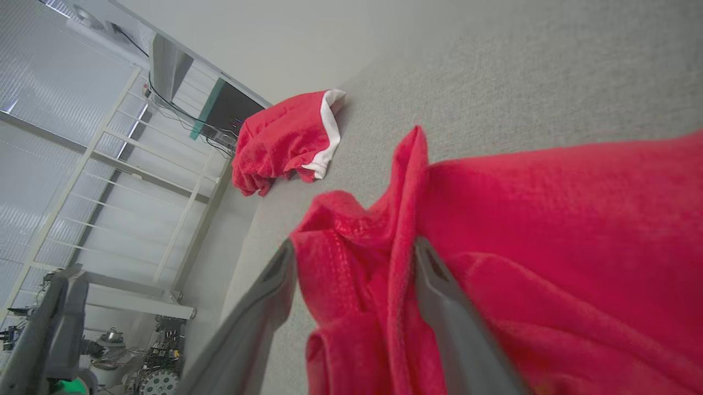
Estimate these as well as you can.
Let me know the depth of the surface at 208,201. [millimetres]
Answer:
2775 mm
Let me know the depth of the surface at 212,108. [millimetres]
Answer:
1746 mm
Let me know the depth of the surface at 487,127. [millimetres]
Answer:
157 mm
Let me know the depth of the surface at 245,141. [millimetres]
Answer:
438 mm
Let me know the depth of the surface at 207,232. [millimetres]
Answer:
2801 mm
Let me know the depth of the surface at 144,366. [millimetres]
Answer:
1539 mm
